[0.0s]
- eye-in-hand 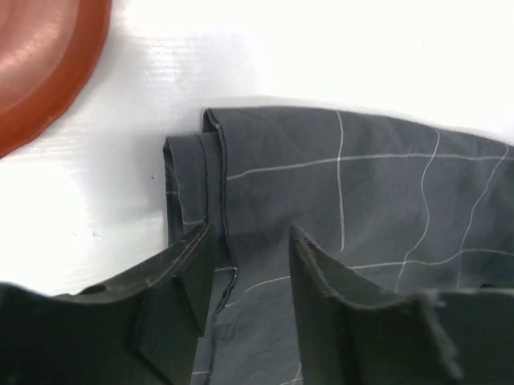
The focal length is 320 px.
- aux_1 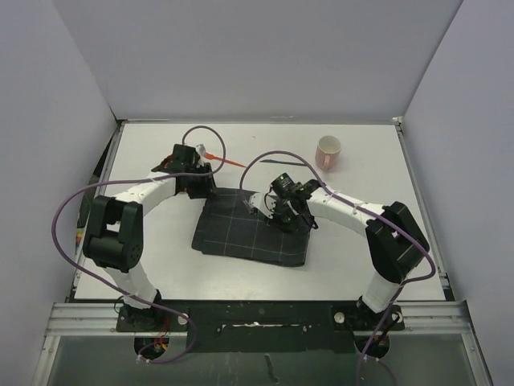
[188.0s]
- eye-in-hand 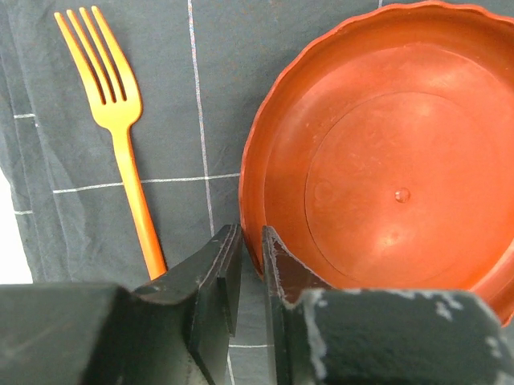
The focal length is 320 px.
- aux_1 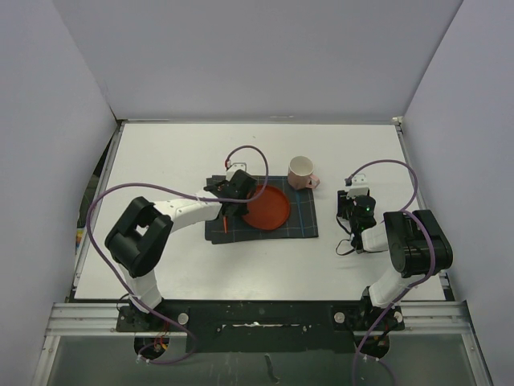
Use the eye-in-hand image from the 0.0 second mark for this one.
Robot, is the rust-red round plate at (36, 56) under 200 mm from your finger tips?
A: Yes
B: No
A
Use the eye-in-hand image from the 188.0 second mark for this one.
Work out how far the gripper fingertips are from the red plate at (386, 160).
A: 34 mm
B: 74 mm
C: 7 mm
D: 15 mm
B
